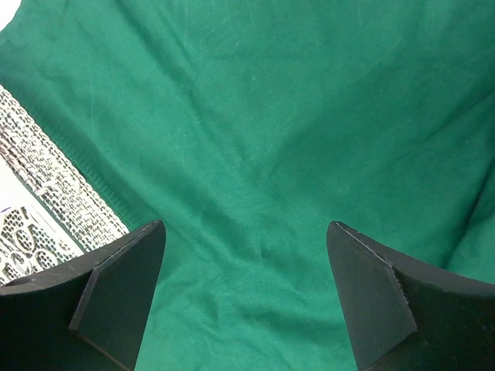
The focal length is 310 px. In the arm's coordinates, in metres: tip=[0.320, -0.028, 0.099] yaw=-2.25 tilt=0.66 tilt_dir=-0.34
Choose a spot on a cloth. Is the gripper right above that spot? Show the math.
Cloth: pixel (248, 123)
Where the gripper would land: (272, 178)
Error right in the image ≈ -0.020 m
Error up in the image ≈ 0.042 m
Image right, in the arm's axes = (cos(yaw), sin(yaw)) = (cos(-2.25), sin(-2.25)) = (-0.628, -0.778)
Image up, in the arm's axes = (-sin(yaw), cos(yaw)) = (0.778, -0.628)
Move = error right × image right + error up × image up = -0.020 × (-0.628, -0.778) + 0.042 × (0.778, -0.628) = (0.045, -0.011) m
Target = tip + move = (0.320, -0.028) + (0.045, -0.011) = (0.365, -0.039) m
Distance to move = √(0.045² + (-0.011)²) = 0.046 m
Lined up (within 0.02 m)? 0.046 ≥ 0.02, so no
